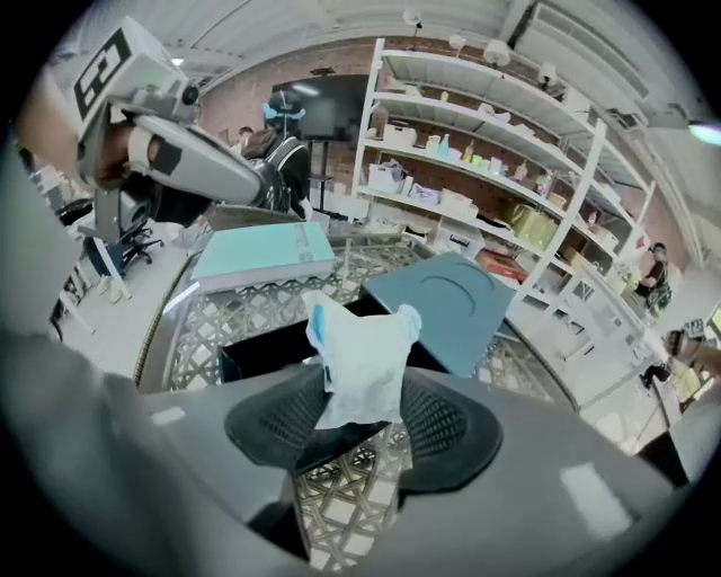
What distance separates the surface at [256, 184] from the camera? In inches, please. 4.1 inches.
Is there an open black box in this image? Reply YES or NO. YES.
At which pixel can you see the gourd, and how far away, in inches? There isn't a gourd in this view.
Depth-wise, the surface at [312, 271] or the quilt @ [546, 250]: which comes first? I don't see the quilt anywhere in the frame.
